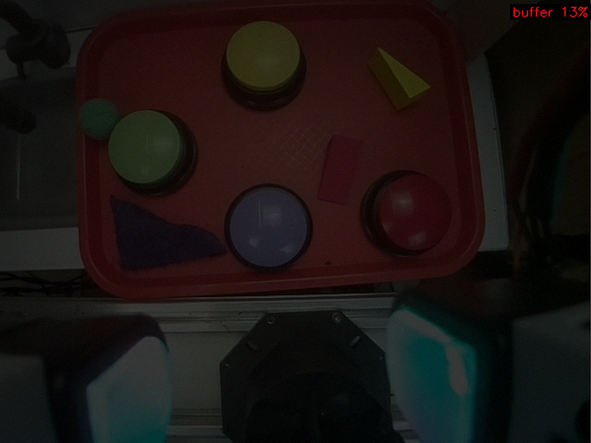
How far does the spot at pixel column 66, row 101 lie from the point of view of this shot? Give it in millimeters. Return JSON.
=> {"answer_mm": 349}
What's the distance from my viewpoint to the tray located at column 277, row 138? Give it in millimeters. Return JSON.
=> {"answer_mm": 329}
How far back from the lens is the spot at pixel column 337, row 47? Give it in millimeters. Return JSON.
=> {"answer_mm": 329}
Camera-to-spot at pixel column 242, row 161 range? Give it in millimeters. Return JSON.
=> {"answer_mm": 328}
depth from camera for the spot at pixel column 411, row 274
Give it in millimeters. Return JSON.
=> {"answer_mm": 313}
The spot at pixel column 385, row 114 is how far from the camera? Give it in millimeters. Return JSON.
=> {"answer_mm": 329}
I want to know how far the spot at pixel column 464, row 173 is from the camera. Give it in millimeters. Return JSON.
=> {"answer_mm": 323}
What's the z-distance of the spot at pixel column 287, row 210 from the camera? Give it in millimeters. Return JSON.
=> {"answer_mm": 294}
